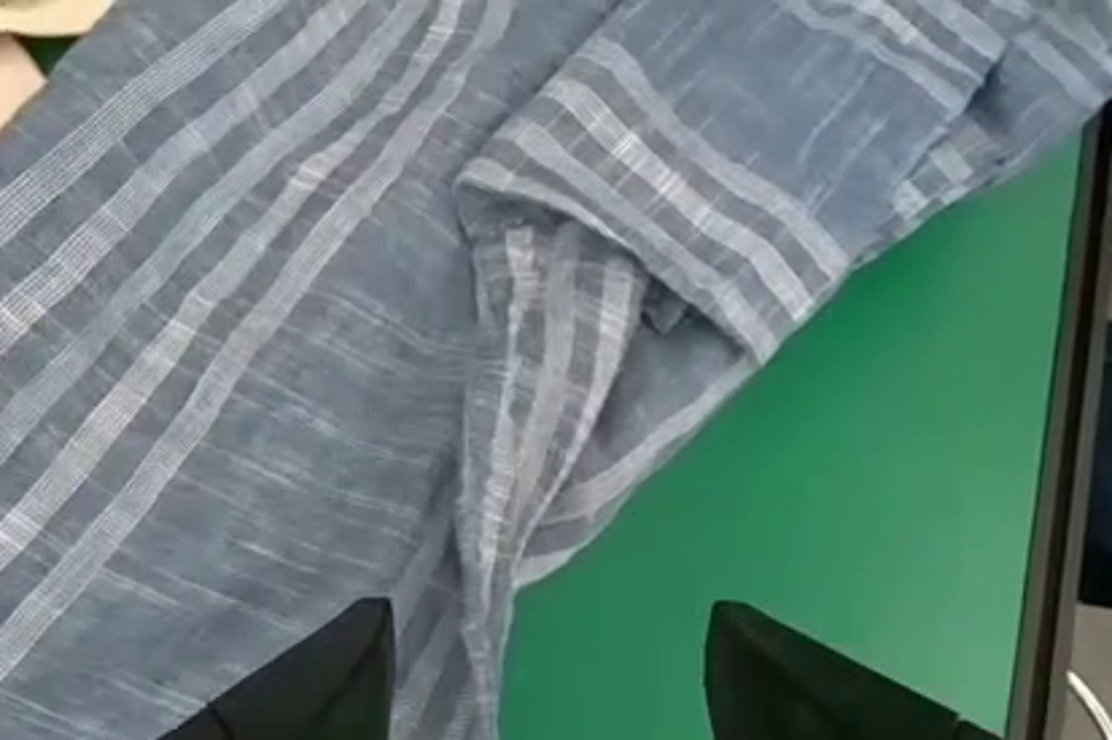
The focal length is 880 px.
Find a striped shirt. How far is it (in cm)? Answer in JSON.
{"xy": [170, 402], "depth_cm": 22.9}
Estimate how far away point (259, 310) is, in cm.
23.7
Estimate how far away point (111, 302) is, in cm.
22.6
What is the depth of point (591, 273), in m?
0.24
